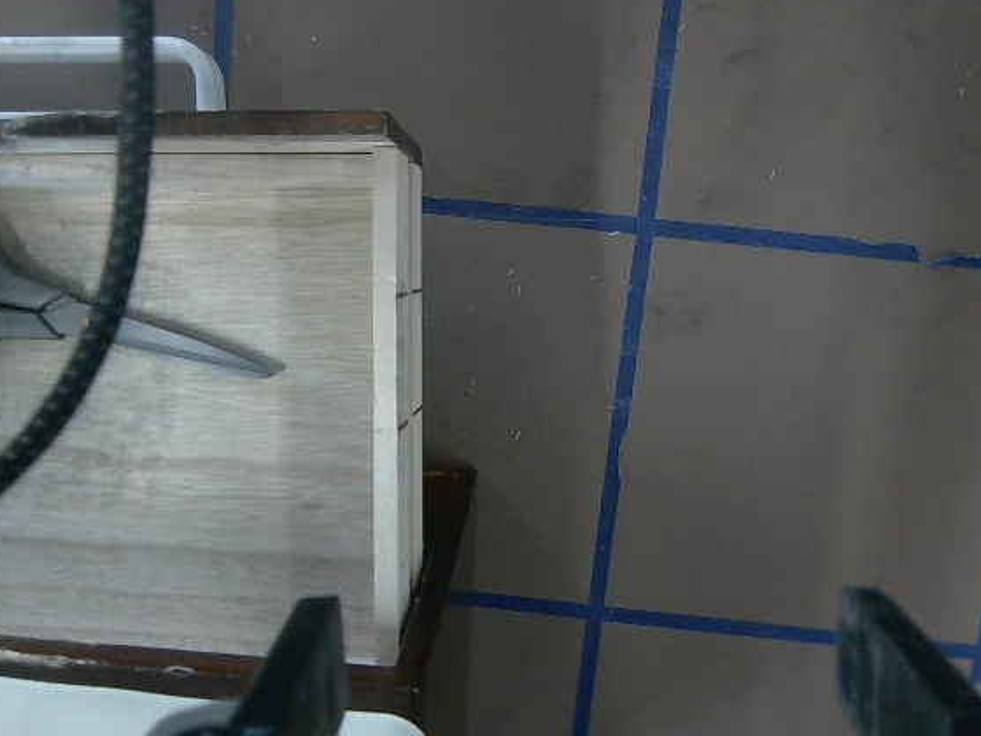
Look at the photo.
Aligning the claw with the white bar handle in the gripper's frame takes 19.0 cm left and 14.7 cm up.
The remaining forward travel before the fingers are even with the white bar handle is 17.2 cm.
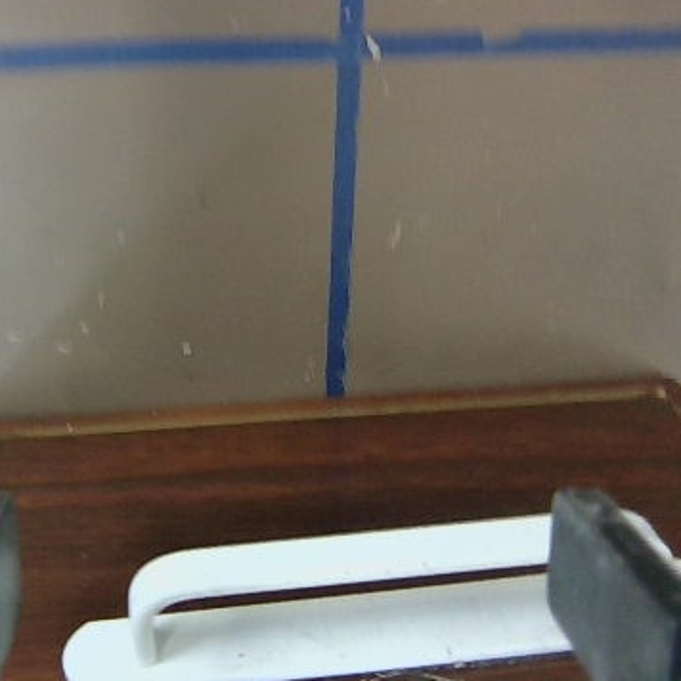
Aligning the claw with the white bar handle in the gripper's frame takes 4.1 cm right and 8.2 cm down.
The remaining forward travel before the fingers are even with the white bar handle is 12.8 cm.
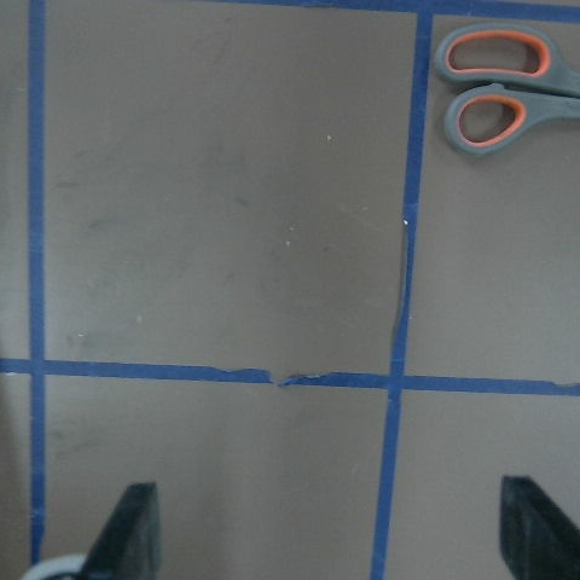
Aligning the claw with the handle at 554,77 in the gripper's frame takes 15.1 cm right and 16.9 cm up.
The remaining forward travel before the fingers are even with the handle at 554,77 is 20.1 cm.
